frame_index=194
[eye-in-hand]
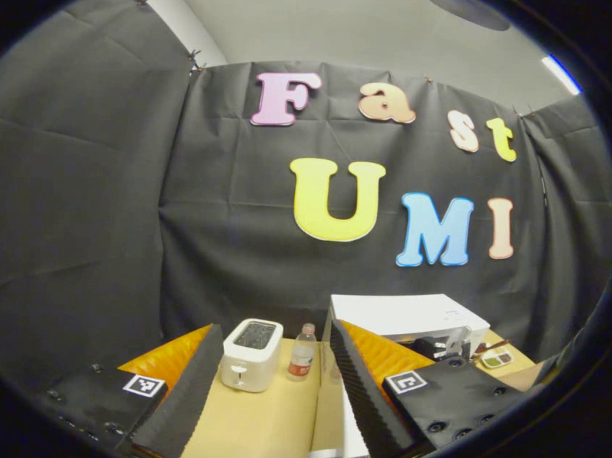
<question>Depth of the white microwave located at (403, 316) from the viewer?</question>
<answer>Approximately 0.543m.</answer>
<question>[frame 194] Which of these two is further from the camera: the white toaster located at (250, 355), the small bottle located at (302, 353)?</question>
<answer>It's the small bottle.</answer>
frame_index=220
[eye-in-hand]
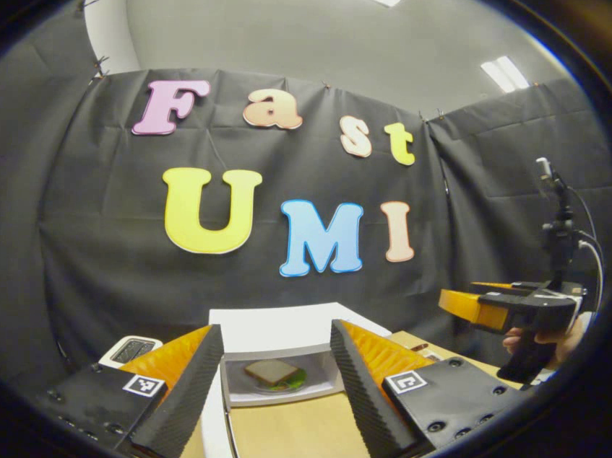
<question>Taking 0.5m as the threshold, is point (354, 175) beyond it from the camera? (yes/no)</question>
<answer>yes</answer>
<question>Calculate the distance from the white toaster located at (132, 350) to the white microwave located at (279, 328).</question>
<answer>Approximately 0.399m.</answer>
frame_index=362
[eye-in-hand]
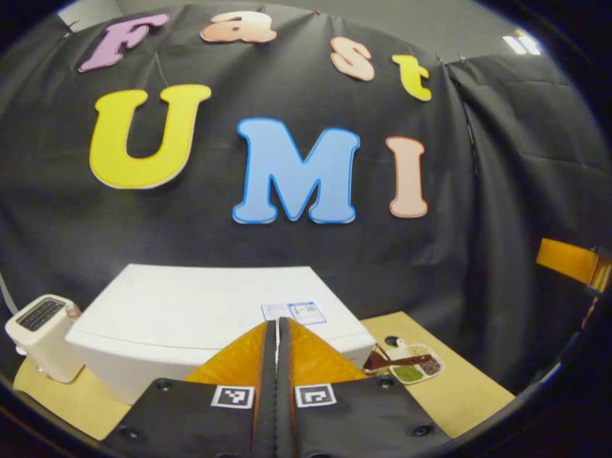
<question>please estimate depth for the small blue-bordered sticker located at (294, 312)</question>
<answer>The depth is 0.333m.</answer>
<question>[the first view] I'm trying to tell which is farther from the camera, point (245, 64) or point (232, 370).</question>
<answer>I'd go with point (245, 64).</answer>
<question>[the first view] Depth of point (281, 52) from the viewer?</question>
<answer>It's 1.729m away.</answer>
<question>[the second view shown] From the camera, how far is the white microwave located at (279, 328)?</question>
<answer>Somewhere near 0.525m.</answer>
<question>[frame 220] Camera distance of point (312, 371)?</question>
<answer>Looks like 0.576m.</answer>
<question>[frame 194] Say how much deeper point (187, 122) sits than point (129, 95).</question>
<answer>0.319m.</answer>
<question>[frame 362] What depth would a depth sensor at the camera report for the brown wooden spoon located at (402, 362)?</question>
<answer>0.354m, roughly.</answer>
